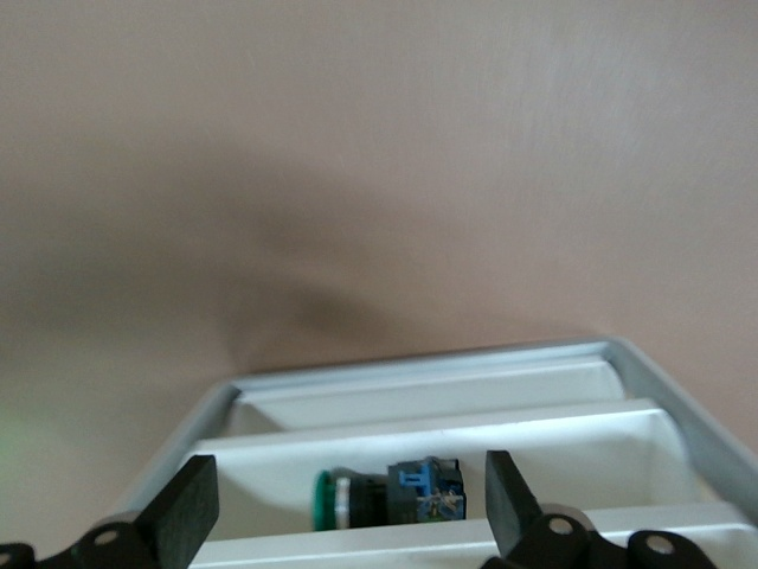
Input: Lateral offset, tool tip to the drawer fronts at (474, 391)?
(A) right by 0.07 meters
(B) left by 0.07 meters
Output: A
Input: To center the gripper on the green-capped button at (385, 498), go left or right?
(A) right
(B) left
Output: A
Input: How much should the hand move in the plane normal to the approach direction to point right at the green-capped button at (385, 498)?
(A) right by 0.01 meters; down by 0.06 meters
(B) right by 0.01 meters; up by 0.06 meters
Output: A
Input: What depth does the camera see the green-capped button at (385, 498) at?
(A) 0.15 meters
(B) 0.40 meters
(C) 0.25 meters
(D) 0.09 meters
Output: C
